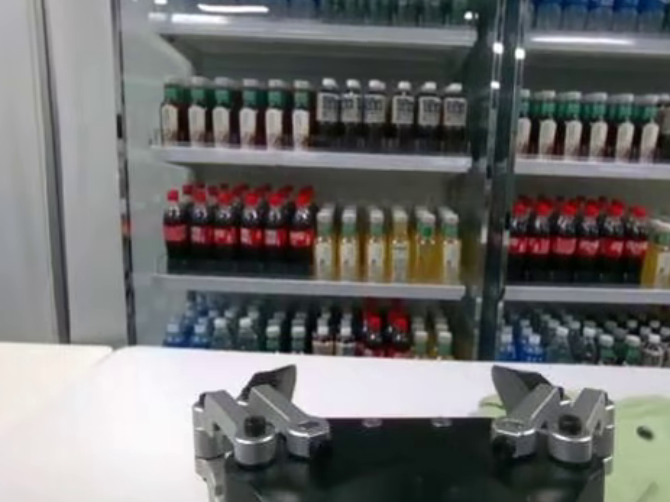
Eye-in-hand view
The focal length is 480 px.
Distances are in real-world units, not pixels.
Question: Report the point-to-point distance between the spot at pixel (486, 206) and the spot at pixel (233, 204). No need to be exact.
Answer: 0.7 metres

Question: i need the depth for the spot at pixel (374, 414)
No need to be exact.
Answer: 0.5 metres

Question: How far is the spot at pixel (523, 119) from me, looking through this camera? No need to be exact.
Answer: 1.3 metres

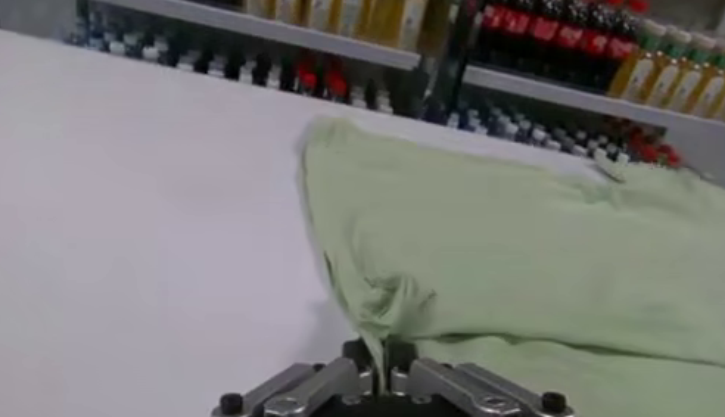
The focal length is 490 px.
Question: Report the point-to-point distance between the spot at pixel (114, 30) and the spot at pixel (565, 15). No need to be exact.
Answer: 1.0 metres

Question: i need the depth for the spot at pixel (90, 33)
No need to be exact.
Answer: 1.1 metres

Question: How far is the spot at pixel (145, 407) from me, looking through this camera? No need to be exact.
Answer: 0.2 metres

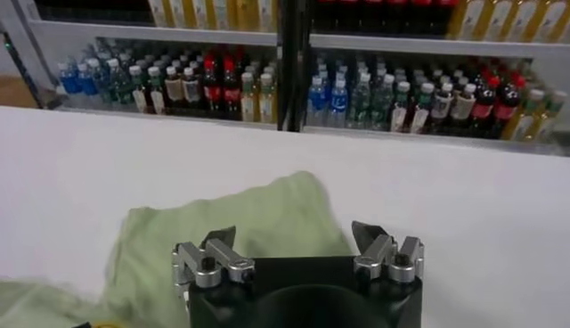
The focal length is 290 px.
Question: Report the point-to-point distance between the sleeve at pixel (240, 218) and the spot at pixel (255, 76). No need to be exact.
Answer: 0.9 metres

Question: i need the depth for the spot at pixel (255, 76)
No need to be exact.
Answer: 1.1 metres

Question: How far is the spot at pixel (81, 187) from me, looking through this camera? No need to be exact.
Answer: 0.3 metres

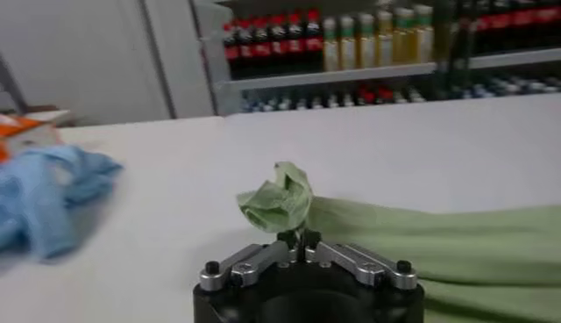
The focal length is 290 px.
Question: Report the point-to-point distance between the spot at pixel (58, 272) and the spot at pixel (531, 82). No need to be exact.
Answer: 1.6 metres

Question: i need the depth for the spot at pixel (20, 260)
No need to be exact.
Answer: 0.3 metres

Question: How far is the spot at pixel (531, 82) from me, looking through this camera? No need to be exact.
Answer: 1.1 metres

